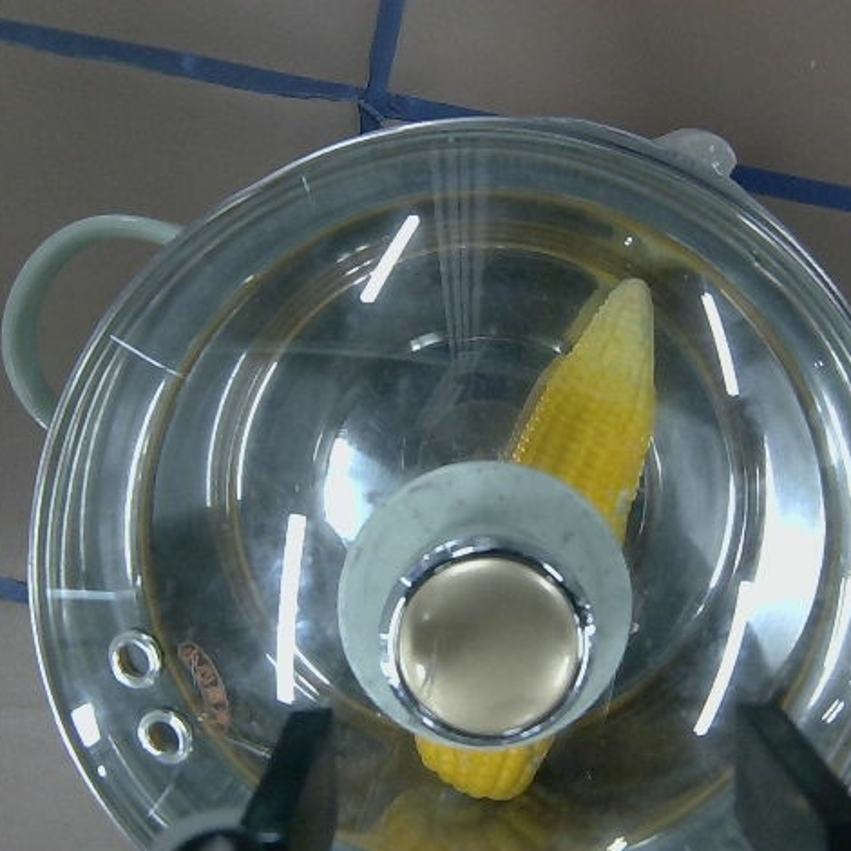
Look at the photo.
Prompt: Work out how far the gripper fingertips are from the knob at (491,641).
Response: 22 mm

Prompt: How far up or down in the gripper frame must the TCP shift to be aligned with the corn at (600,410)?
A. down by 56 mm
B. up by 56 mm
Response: B

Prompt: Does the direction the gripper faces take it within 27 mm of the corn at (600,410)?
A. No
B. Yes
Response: A

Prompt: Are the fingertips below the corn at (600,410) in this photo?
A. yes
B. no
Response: A

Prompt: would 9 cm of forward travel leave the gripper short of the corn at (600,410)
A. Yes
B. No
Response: A

